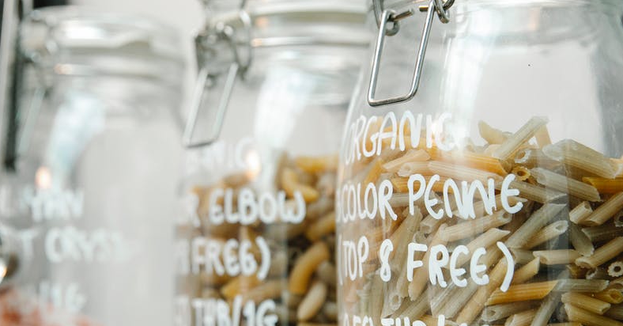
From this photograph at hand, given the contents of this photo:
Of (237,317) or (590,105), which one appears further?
(237,317)

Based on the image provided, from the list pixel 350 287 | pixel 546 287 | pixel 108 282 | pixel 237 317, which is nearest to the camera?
pixel 546 287

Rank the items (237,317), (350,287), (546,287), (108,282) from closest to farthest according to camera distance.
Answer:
1. (546,287)
2. (350,287)
3. (237,317)
4. (108,282)

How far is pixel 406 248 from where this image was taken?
0.41 metres

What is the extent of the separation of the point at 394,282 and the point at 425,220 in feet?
0.10

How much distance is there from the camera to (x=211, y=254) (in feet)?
1.83

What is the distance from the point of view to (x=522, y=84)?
412mm

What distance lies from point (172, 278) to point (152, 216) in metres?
0.05

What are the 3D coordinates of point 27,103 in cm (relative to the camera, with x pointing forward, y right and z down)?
(71, -21, -4)

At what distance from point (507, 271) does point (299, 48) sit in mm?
237

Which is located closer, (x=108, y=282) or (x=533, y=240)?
(x=533, y=240)

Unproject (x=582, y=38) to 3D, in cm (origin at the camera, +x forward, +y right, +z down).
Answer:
(44, 12, -6)

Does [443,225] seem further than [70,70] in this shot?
No

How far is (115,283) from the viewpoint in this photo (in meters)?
0.64

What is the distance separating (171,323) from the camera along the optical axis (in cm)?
66

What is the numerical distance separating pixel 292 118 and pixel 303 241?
0.07 meters

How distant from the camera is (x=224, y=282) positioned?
550mm

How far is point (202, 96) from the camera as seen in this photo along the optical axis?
2.00ft

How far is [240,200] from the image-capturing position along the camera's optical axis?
544 millimetres

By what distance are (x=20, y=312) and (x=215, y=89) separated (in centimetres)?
20

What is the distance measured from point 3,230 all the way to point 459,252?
1.20 feet

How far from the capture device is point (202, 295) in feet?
1.84

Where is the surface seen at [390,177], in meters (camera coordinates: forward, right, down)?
(0.42, 0.03, 0.01)
